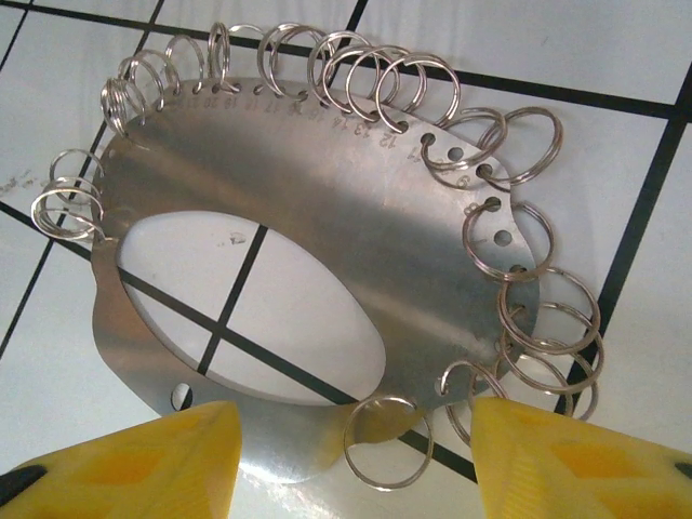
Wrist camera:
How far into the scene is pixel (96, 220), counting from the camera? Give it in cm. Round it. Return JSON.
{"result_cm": 17}
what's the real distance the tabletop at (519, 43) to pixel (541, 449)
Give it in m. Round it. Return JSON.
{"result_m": 0.11}
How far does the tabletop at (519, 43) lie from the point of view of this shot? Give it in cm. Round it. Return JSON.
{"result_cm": 12}
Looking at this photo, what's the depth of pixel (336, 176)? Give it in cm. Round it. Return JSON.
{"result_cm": 13}
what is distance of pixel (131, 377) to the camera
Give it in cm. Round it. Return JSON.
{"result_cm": 15}
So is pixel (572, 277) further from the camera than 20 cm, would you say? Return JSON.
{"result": false}
